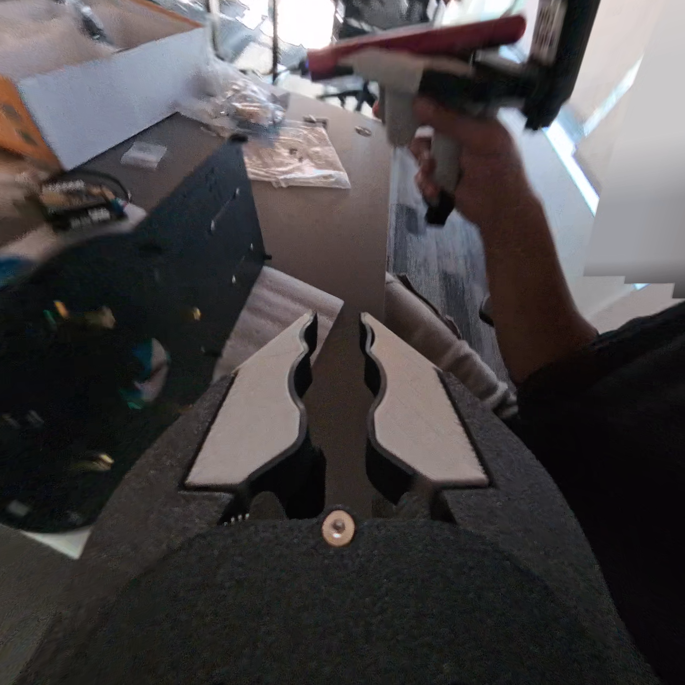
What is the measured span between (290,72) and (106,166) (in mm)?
2854

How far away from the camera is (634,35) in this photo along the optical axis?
5.651 ft

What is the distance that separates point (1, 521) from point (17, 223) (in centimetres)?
33.6

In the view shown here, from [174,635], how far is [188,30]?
0.713 m

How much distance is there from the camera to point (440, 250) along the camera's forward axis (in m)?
1.633

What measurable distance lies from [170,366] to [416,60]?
273 millimetres

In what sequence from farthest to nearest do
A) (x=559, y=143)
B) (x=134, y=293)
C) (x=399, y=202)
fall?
(x=559, y=143) > (x=399, y=202) > (x=134, y=293)

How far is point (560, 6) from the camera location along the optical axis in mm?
197

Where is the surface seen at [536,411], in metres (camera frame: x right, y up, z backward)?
(0.211, -0.075, -0.313)

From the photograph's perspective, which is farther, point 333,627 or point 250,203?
point 250,203

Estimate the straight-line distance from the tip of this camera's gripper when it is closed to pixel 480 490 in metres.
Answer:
0.106

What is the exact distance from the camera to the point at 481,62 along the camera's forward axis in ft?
0.705

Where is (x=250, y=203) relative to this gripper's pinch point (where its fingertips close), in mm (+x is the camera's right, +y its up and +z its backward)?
(-90, 121, -128)

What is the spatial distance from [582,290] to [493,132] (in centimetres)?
166.2

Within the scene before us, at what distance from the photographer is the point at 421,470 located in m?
0.065

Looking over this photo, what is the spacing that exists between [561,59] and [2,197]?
533 millimetres

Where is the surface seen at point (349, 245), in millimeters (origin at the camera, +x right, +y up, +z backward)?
(9, 132, -393)

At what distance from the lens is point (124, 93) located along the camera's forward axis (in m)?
0.373

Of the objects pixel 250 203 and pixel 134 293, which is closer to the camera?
pixel 134 293

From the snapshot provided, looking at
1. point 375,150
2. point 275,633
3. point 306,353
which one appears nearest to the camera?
point 275,633

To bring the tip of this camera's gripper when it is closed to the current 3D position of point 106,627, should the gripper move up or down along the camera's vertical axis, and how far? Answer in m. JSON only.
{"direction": "down", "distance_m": 0.055}

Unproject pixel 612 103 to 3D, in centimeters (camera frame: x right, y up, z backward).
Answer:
(161.3, 142.6, -171.5)

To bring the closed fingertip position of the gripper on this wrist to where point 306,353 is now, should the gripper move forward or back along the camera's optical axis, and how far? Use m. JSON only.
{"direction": "back", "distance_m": 0.049}

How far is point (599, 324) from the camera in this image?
132.3 centimetres

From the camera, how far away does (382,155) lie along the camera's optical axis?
0.546 meters

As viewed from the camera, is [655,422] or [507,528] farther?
[655,422]

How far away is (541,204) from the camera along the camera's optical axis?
0.910 feet
